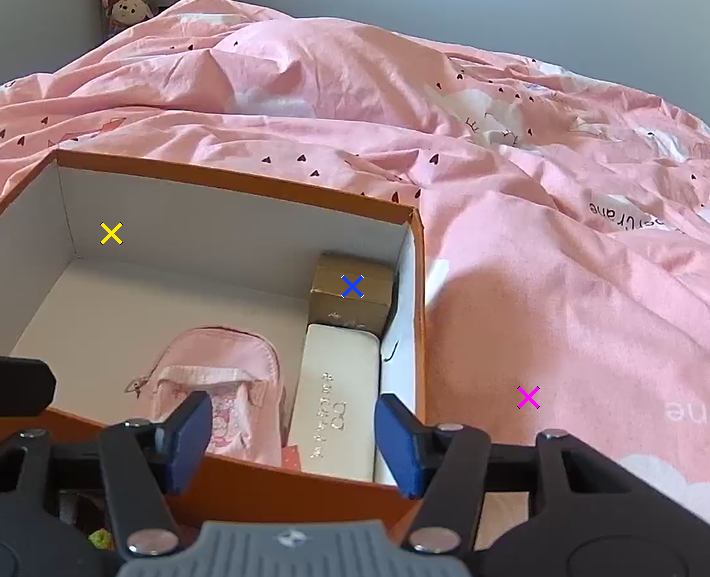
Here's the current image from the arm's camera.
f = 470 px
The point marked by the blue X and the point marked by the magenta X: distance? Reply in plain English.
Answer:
Just about 6.0 inches.
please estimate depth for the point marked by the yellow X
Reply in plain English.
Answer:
The camera is 15.0 inches from the point marked by the yellow X.
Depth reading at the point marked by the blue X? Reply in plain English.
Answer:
Maybe 14.1 inches.
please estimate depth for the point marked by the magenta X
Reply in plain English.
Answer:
Roughly 11.0 inches from the viewpoint.
